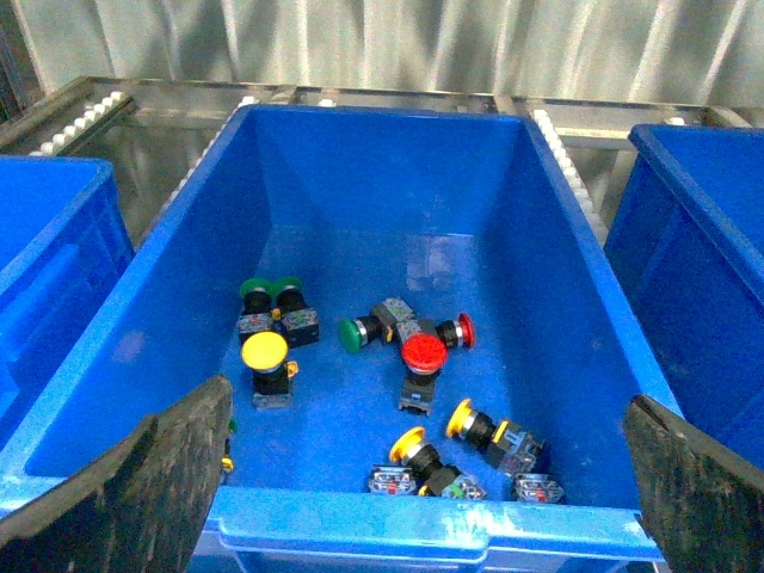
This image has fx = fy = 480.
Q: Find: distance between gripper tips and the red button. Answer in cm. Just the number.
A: 33.7
